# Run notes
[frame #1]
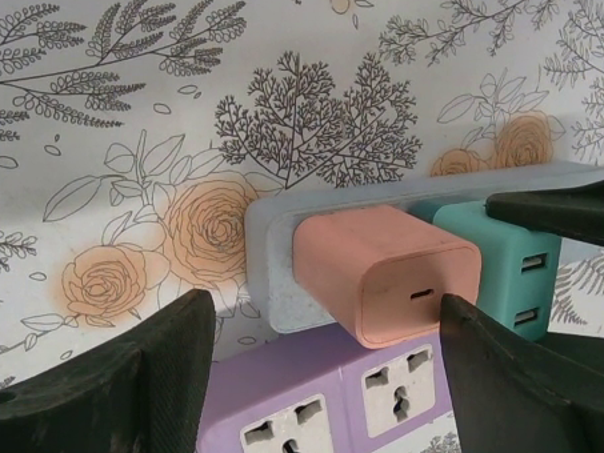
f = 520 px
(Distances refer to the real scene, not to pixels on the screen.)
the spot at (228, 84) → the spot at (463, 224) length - 0.089 m
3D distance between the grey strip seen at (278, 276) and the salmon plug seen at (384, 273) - 0.047 m
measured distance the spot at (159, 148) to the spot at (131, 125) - 0.011 m
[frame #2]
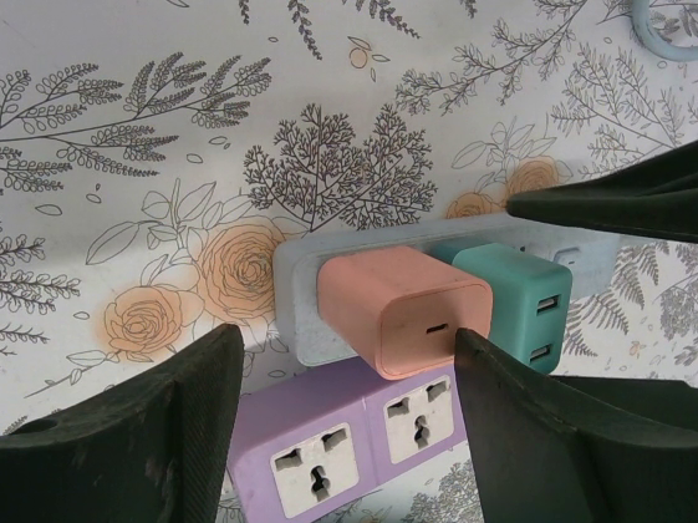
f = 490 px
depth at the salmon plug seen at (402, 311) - 0.137 m
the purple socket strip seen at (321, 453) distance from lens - 0.189 m
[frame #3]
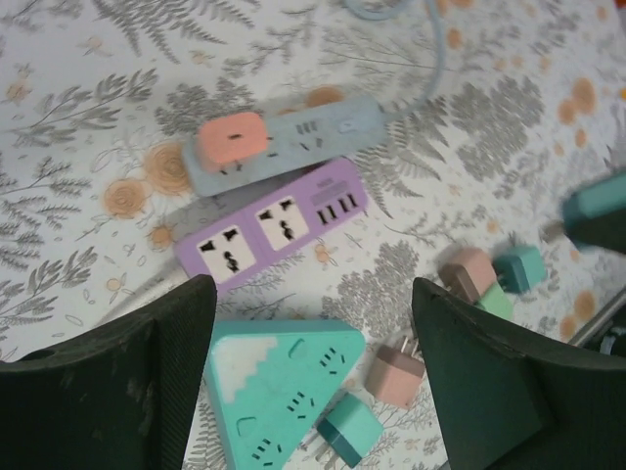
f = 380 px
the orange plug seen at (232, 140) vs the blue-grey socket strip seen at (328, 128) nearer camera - the orange plug
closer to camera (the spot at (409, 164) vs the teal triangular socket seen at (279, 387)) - the teal triangular socket seen at (279, 387)
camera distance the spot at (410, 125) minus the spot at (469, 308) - 0.278 m
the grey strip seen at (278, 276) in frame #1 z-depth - 0.173 m
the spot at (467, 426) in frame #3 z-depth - 0.094 m
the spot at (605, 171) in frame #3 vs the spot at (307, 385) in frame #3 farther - the spot at (605, 171) in frame #3
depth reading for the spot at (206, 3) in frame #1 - 0.164 m
